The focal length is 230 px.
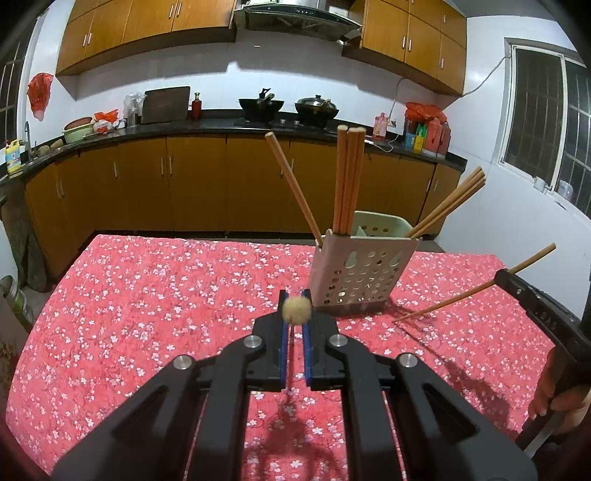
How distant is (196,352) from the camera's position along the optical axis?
23.9 cm

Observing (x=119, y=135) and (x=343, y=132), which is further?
(x=119, y=135)

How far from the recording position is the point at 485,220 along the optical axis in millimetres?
1361

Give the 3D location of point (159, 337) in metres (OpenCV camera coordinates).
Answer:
(-0.180, 0.127, 0.243)

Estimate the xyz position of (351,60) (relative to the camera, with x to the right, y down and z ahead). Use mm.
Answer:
(486, -1551, 1449)

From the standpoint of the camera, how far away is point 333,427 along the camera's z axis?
0.598ft

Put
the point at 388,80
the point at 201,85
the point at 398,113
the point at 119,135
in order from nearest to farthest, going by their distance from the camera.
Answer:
the point at 119,135, the point at 201,85, the point at 388,80, the point at 398,113

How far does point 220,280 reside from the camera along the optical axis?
354 mm

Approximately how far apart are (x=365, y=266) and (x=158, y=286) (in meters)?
0.32

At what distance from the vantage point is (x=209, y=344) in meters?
0.25

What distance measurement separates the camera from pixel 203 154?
1208mm

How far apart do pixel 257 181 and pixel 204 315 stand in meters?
1.19

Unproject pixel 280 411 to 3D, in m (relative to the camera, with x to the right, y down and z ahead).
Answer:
(-0.015, 0.185, 0.195)

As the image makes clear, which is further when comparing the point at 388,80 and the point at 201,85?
the point at 388,80

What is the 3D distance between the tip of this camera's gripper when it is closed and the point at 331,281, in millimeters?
162

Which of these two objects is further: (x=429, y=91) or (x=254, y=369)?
(x=429, y=91)

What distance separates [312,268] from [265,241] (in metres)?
1.29

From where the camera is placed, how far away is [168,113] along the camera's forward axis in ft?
4.62

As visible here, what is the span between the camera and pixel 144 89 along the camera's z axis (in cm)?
127.2

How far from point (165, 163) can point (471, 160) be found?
2.37m

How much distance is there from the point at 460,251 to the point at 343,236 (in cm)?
200.4

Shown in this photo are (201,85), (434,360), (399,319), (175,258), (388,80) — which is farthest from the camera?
(388,80)

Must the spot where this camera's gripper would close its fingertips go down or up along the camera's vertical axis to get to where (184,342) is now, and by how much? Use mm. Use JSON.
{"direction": "down", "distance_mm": 95}

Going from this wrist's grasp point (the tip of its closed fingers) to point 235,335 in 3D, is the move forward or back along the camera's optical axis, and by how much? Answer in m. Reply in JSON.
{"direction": "forward", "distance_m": 0.144}

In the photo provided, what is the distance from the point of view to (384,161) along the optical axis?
1427mm

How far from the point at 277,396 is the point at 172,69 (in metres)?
2.12

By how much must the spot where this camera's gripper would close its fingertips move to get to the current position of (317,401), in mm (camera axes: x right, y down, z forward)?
(26, 147, 80)
